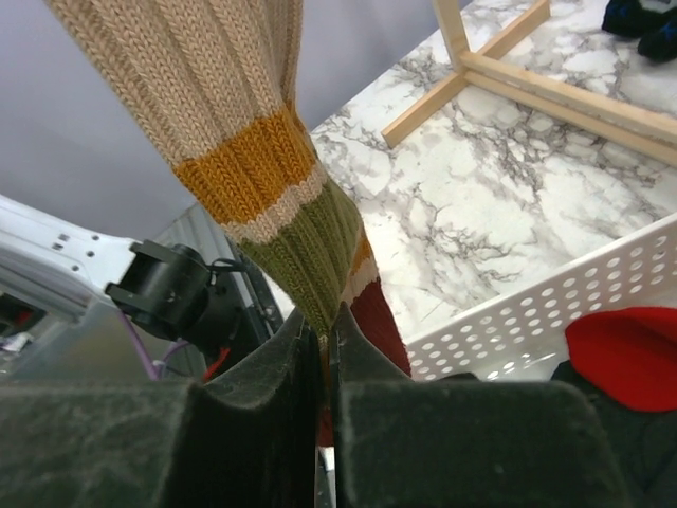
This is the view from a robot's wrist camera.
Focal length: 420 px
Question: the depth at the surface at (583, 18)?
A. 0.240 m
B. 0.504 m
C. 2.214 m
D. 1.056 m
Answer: B.

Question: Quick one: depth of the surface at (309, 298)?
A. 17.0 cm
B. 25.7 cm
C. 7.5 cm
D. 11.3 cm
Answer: D.

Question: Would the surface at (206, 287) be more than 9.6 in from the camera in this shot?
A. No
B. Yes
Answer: B.

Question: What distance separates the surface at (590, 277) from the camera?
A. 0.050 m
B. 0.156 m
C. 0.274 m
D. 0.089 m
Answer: C.

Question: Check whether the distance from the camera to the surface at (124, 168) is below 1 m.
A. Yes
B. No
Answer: A.

